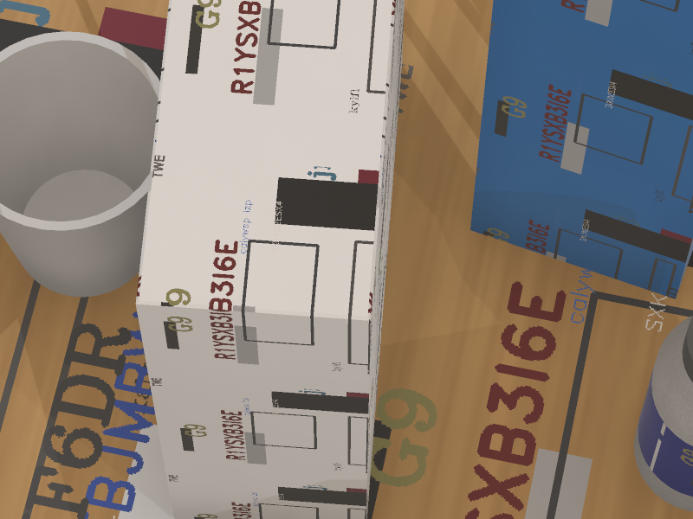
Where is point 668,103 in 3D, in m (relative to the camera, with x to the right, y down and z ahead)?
(0.092, -0.045, 0.861)

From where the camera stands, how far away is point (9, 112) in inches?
37.60

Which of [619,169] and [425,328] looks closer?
[619,169]

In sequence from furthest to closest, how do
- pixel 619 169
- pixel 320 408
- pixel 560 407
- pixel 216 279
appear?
1. pixel 560 407
2. pixel 619 169
3. pixel 320 408
4. pixel 216 279

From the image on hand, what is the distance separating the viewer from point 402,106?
3.331 ft

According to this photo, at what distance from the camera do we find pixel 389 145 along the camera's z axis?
0.88 metres

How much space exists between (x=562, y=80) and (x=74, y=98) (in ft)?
0.58

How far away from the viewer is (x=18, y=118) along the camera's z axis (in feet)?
3.15

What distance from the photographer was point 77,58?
3.095ft

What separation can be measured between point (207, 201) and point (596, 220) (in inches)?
7.75

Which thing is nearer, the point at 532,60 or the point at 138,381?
the point at 532,60

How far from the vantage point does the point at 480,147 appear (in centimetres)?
93.5

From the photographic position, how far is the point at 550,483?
0.96 metres

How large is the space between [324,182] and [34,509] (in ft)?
0.71

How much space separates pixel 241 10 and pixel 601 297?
8.74 inches

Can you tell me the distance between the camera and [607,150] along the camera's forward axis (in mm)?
904

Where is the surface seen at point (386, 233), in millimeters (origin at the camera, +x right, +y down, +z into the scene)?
(13, -8, 950)

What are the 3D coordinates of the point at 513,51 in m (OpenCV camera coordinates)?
(0.048, -0.060, 0.867)

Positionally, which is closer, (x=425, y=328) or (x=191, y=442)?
(x=191, y=442)

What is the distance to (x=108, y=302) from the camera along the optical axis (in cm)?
98.8

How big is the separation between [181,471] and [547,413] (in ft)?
0.43

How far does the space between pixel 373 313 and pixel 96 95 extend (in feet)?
0.58

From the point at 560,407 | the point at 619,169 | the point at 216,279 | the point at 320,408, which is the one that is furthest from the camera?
the point at 560,407
